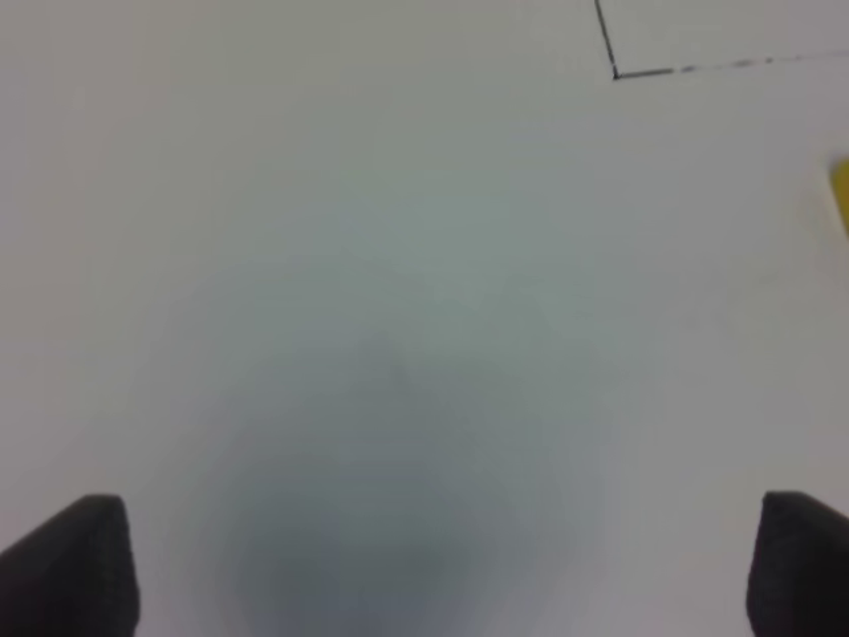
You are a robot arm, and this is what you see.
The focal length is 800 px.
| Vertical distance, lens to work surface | 396 mm |
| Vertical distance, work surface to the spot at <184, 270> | 0 mm |
